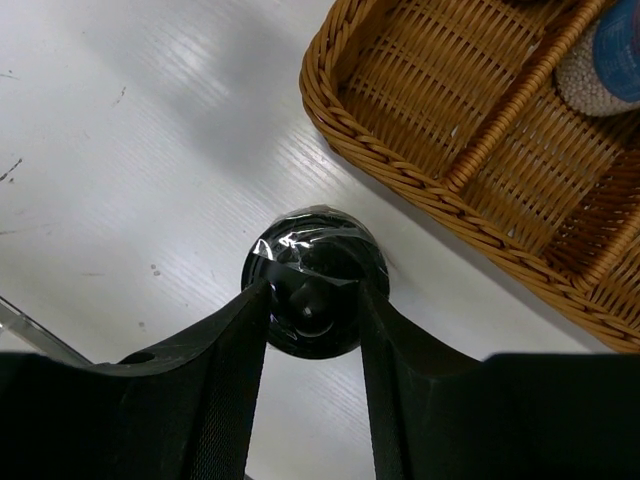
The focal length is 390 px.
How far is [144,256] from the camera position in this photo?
27.0cm

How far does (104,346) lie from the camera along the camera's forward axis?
0.277m

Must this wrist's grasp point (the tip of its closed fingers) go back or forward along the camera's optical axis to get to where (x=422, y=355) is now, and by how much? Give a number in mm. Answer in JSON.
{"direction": "back", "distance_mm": 70}

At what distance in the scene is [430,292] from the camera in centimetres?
26.8

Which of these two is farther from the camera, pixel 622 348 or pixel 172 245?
pixel 172 245

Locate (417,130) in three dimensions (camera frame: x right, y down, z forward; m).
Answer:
(0.056, -0.068, 0.249)

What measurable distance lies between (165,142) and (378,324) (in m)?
0.221

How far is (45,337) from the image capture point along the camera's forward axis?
276mm

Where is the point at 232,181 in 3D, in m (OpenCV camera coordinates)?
(-0.065, -0.037, 0.264)

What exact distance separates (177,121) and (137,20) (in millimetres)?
70

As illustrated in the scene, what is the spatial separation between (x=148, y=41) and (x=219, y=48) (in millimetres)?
47

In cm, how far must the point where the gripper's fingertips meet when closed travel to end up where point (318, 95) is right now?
10.3

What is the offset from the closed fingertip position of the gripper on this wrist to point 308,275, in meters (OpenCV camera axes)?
(-0.002, -0.004, 0.003)

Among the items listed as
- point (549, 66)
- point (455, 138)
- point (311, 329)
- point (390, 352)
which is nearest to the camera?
point (390, 352)

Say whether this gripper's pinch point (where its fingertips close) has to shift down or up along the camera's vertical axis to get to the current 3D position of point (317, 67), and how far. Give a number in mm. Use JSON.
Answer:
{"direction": "up", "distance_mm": 104}

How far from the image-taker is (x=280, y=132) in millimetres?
260

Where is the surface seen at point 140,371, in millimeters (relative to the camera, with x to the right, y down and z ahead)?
(-30, 22, 63)

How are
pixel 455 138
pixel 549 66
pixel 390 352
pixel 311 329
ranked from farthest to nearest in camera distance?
1. pixel 455 138
2. pixel 549 66
3. pixel 311 329
4. pixel 390 352

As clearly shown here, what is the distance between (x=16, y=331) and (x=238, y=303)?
252 millimetres

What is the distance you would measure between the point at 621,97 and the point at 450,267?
0.134 meters

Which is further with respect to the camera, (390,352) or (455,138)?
(455,138)

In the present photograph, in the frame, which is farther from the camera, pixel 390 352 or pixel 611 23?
pixel 611 23

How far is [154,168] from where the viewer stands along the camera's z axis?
26.4cm

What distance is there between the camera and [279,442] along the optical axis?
0.281m

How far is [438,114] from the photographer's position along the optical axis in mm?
249

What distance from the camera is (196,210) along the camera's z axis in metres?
0.266

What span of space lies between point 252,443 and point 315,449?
0.046 metres
